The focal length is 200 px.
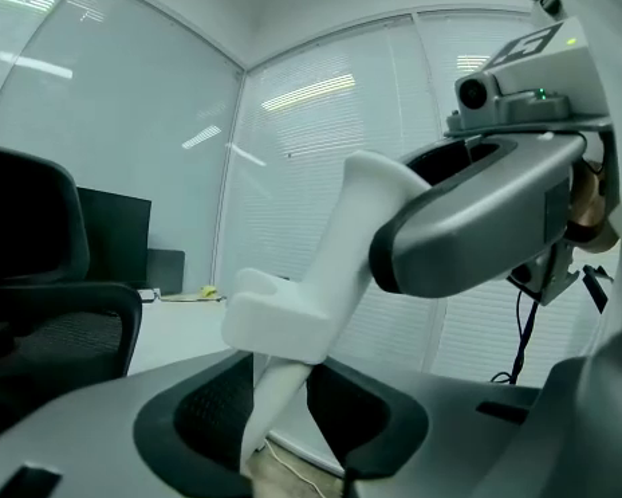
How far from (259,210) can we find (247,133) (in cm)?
54.2

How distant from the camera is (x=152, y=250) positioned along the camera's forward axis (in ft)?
2.603

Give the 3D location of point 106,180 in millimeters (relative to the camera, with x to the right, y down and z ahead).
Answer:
(-884, -309, 605)

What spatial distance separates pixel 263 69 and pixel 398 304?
5.427 ft

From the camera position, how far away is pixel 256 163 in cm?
108.1

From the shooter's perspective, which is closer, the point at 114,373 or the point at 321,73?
the point at 114,373

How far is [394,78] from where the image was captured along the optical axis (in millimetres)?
747

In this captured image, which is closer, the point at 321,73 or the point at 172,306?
the point at 172,306

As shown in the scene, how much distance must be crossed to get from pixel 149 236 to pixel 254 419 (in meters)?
1.073

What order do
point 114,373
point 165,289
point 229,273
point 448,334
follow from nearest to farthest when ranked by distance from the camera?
point 114,373 < point 448,334 < point 165,289 < point 229,273

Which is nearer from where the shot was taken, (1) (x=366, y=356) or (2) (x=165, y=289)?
(1) (x=366, y=356)

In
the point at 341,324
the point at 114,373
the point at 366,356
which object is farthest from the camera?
the point at 366,356

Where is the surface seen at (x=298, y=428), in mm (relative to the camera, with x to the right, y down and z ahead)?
(-40, 935, 849)

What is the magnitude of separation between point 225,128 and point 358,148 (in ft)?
2.950

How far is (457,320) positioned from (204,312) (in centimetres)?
100.4

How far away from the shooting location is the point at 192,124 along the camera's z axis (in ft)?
3.064

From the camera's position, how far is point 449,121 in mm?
109

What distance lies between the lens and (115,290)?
0.701 ft

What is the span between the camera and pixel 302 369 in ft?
0.298

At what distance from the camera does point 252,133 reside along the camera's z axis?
111.8 centimetres

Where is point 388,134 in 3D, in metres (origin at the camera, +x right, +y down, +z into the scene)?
(0.327, -0.468, 0.764)

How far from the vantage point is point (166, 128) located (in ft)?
2.661

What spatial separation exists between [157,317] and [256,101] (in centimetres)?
136.1
